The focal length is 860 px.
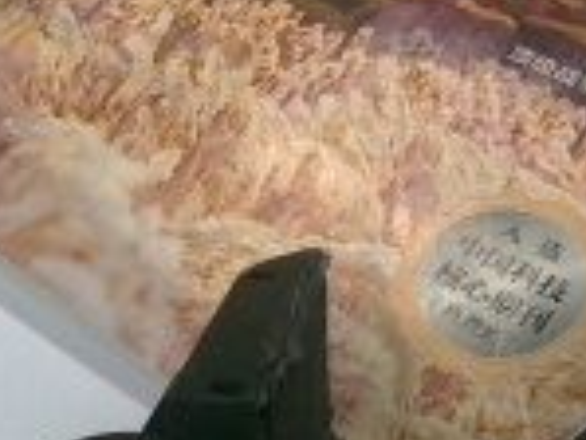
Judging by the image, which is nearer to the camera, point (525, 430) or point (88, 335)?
point (525, 430)

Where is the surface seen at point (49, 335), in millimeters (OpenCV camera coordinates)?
(-35, 17, 129)

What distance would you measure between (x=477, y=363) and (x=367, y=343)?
0.048ft

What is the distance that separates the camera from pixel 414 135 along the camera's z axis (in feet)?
0.422

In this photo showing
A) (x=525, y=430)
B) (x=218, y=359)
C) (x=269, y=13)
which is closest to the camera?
(x=218, y=359)

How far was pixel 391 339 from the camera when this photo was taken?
0.109m

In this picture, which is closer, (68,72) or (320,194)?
(320,194)

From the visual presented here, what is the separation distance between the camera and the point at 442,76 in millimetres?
135

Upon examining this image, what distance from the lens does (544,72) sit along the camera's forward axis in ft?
0.429

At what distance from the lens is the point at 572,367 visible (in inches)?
3.93

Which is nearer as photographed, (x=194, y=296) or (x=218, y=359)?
(x=218, y=359)

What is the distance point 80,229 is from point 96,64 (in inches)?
1.33

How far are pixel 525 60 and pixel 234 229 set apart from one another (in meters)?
0.053

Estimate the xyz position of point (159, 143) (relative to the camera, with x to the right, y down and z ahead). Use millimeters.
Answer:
(-20, -12, 138)

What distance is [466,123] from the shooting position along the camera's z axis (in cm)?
12.8

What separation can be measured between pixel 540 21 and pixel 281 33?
43mm

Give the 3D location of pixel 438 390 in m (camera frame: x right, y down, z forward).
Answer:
(0.018, 0.021, 0.103)

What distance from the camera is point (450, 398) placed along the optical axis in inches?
4.00

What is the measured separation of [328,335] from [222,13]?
6.7cm

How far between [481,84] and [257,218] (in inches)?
1.60

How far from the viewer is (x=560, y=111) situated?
0.411 feet

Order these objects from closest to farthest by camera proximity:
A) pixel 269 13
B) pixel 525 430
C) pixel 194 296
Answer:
pixel 525 430, pixel 194 296, pixel 269 13

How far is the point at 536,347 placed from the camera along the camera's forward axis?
10.3 cm
